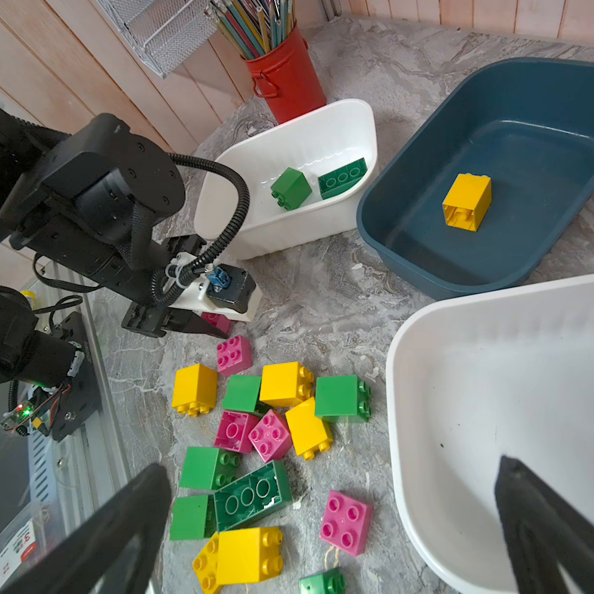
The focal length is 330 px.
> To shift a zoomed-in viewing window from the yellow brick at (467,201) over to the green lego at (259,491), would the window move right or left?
Left
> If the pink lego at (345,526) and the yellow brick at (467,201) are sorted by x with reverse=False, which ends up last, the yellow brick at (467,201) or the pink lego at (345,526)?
The yellow brick
